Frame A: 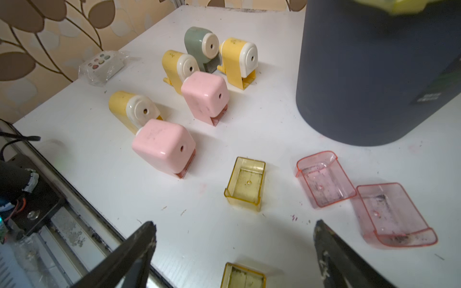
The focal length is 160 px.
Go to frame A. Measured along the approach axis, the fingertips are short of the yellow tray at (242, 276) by 4.0 cm.
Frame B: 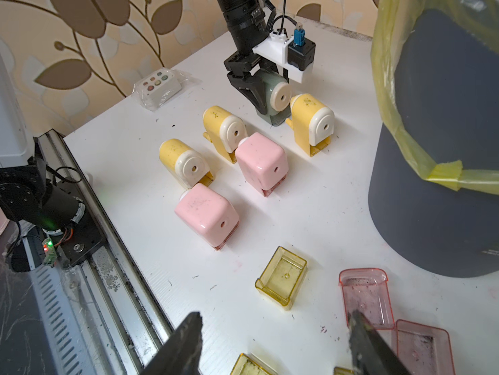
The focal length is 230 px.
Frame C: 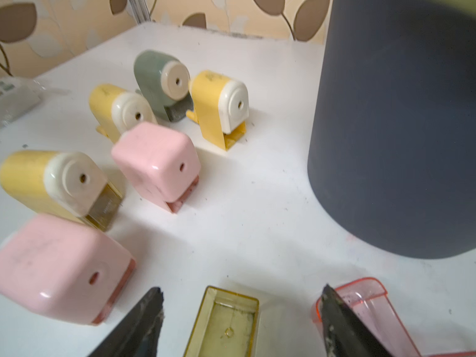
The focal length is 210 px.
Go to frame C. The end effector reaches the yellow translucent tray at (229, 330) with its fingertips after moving 1.1 cm to the left, 9.0 cm down and 4.1 cm forward.
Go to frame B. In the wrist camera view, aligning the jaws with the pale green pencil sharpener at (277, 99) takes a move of 0.2 cm to the left and 5.3 cm up.
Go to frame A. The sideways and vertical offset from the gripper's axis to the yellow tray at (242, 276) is 0.9 cm to the right and 12.8 cm down.
